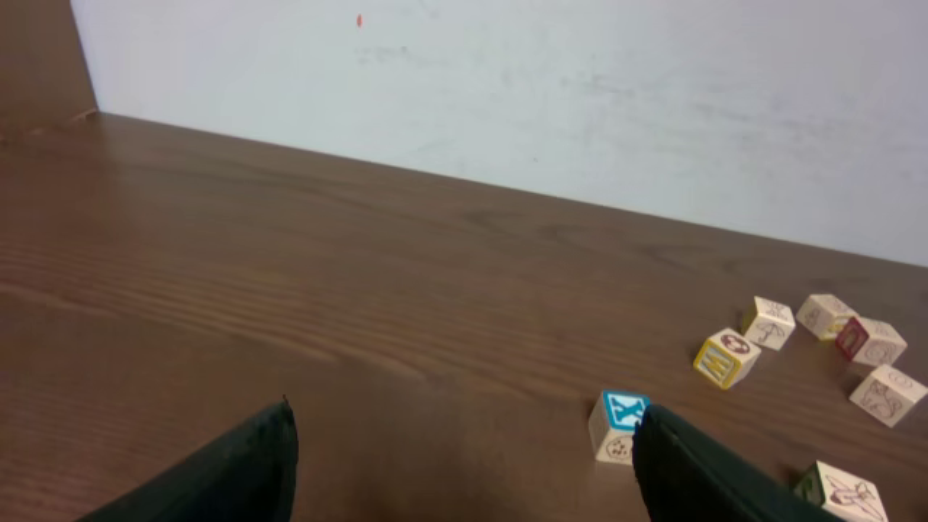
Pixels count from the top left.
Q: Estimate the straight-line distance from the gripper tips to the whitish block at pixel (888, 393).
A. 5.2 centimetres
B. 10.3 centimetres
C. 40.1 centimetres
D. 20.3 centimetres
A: C.
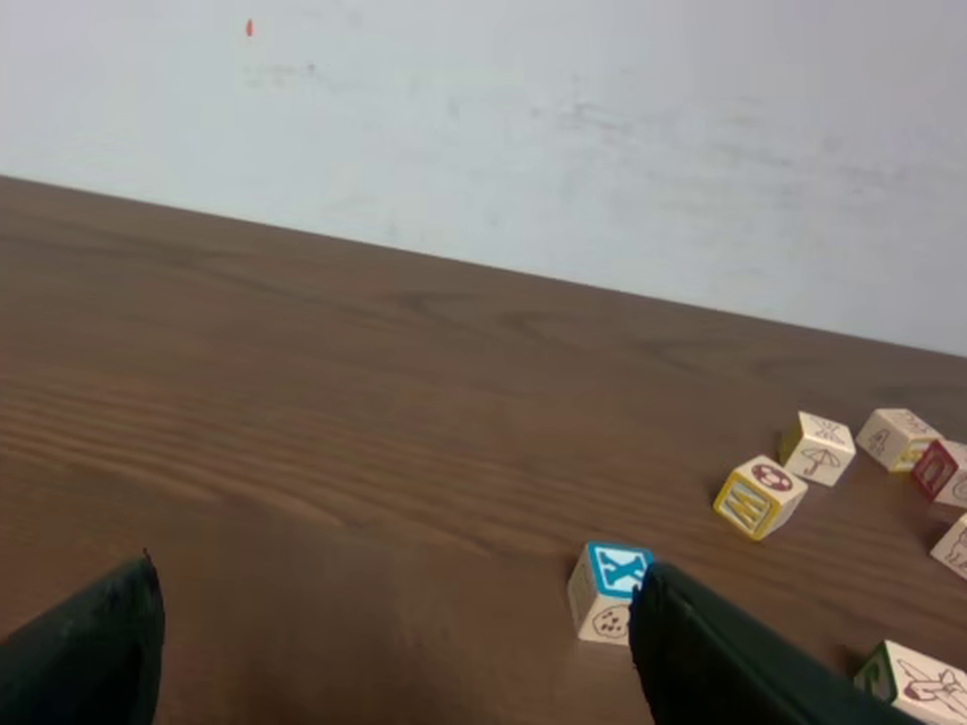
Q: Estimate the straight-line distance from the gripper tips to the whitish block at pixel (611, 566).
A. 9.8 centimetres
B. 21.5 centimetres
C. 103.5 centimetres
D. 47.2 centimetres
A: B.
